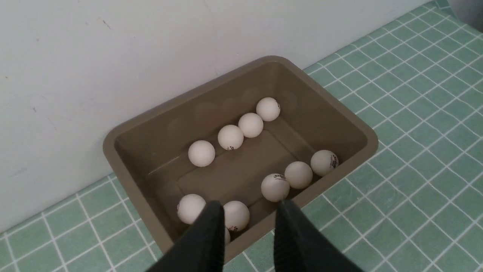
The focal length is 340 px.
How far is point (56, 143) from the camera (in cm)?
42.3
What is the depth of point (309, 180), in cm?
48.1
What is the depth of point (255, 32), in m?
0.502
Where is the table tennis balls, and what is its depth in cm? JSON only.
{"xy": [251, 125], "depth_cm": 53.6}
